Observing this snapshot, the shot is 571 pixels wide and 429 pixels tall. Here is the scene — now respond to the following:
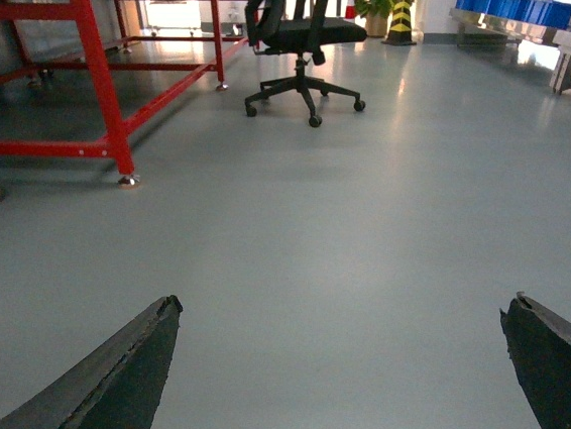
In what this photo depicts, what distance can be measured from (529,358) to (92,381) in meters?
0.089

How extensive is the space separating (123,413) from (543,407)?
3.41 inches

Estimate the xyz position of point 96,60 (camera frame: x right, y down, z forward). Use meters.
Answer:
(-0.565, -0.462, 1.233)

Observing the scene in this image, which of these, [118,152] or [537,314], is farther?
[118,152]

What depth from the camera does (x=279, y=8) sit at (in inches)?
72.95

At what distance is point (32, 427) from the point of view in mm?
64

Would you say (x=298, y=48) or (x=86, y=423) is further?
(x=298, y=48)

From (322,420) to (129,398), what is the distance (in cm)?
69.9

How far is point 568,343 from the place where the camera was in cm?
7.6

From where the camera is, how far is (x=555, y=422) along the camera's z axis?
0.080 m

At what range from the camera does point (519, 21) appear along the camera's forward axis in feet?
8.964

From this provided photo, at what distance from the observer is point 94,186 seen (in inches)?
58.33

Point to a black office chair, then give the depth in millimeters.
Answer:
(301, 36), 1869 millimeters

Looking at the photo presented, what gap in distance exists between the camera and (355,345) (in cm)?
83.1

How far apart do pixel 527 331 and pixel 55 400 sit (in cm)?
9.4

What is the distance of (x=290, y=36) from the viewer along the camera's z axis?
1878mm

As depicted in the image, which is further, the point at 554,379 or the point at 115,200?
the point at 115,200

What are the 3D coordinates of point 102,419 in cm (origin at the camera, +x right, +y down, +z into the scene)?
(-3.3, 3.7, 7.4)
